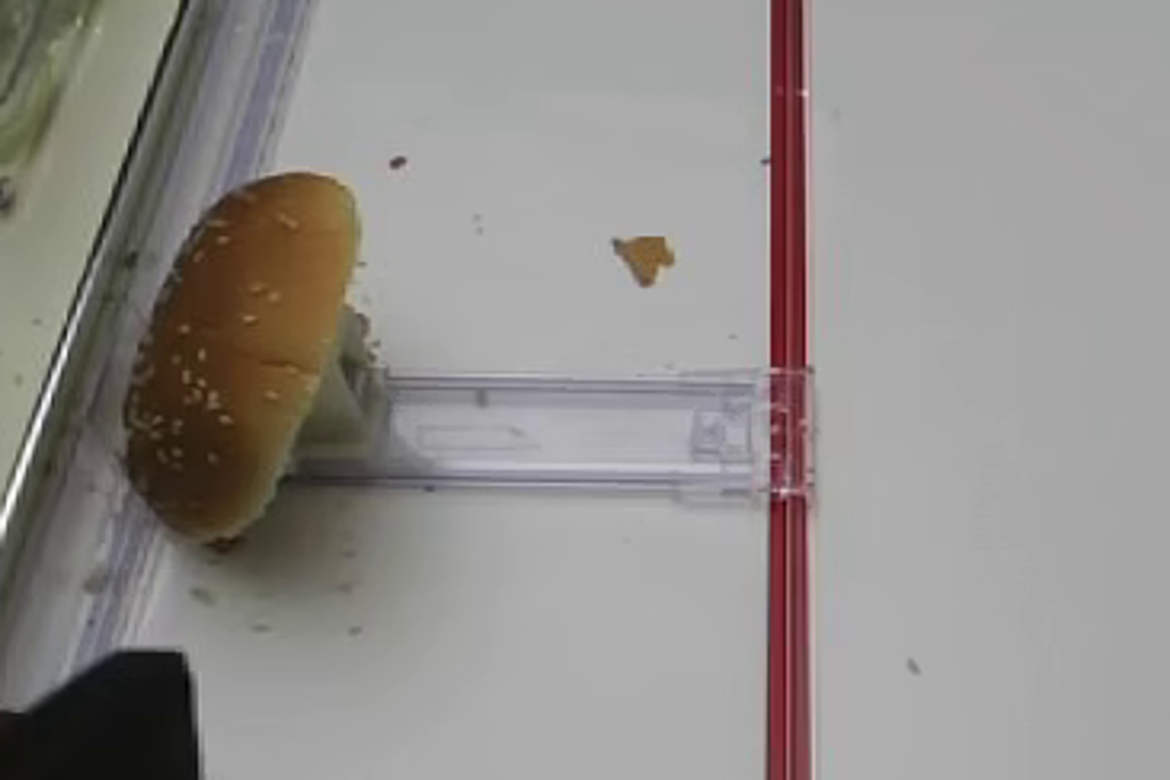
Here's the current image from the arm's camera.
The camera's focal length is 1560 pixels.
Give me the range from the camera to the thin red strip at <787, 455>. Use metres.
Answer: 0.407
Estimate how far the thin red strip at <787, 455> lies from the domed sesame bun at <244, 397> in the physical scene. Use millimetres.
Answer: 141
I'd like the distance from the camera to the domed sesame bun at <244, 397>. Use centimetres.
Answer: 32.8
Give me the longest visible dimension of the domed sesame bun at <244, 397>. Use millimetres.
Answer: 84
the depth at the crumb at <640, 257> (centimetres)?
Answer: 45.0
